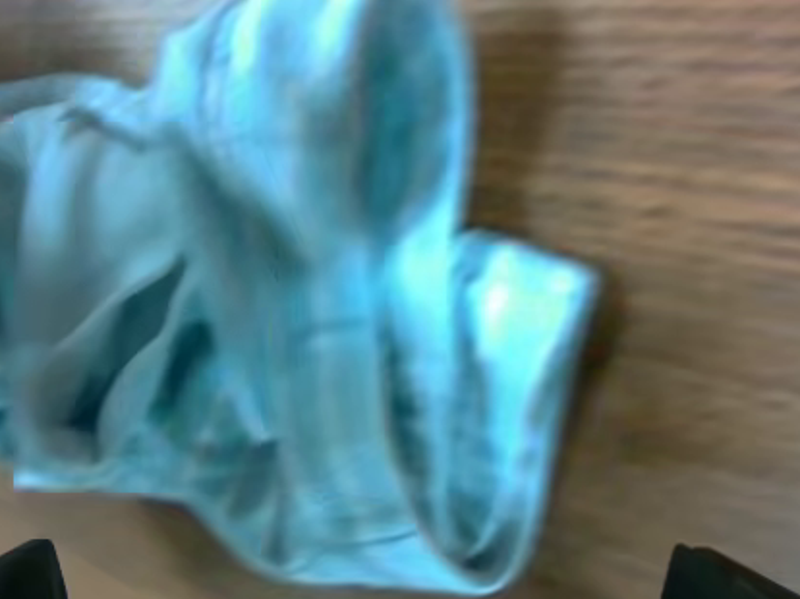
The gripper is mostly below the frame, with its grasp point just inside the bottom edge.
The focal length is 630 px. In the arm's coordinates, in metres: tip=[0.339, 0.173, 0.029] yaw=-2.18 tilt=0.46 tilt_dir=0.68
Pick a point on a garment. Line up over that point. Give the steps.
Garment: pixel (163, 285)
Where the gripper would land: (446, 483)
Error right in the image ≈ -0.059 m
Error up in the image ≈ 0.034 m
Image right, in the arm's axes = (cos(yaw), sin(yaw)) = (cos(-2.18), sin(-2.18)) = (-0.572, -0.820)
Image up, in the arm's axes = (-sin(yaw), cos(yaw)) = (0.820, -0.572)
Move = error right * image right + error up * image up = -0.059 * (-0.572, -0.820) + 0.034 * (0.820, -0.572) = (0.062, 0.029) m
Target = tip + move = (0.339, 0.173) + (0.062, 0.029) = (0.401, 0.202) m
Length of the move = sqrt(0.062^2 + 0.029^2) = 0.068 m
Lined up before the move (within 0.02 m)? 0.068 >= 0.02, so no
